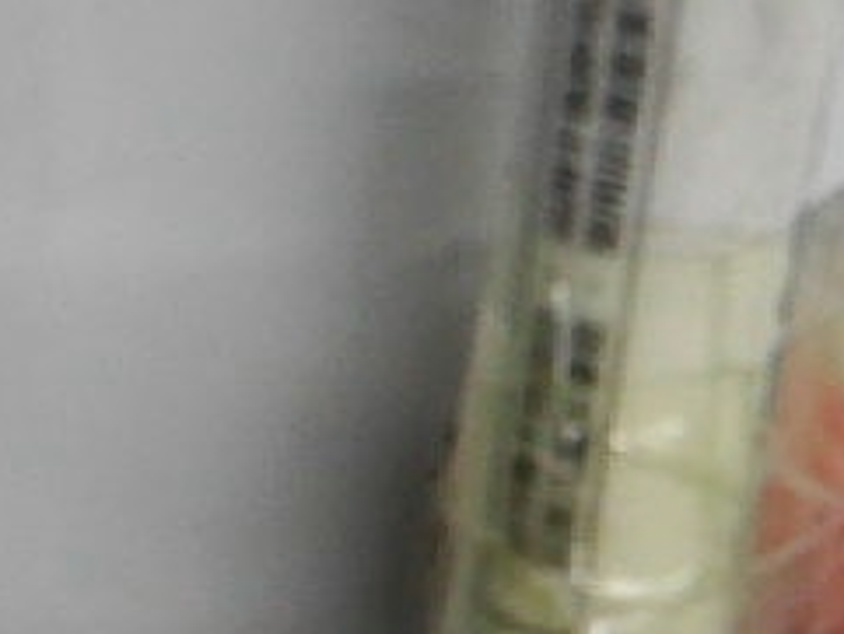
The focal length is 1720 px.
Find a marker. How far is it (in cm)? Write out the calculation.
Pixel: (611, 450)
Edge pixels: (451, 576), (742, 622)
Span in pixels = sqrt((742 - 451)**2 + (622 - 576)**2) = 295 px
Physical span ~ 1.5 cm
Depth = focal length * physical span / span in pixels = 1720 * 1.5 / 295 = 8.7 cm
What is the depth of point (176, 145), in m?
0.12
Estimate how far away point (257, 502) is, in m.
0.13
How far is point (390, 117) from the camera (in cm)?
11.6
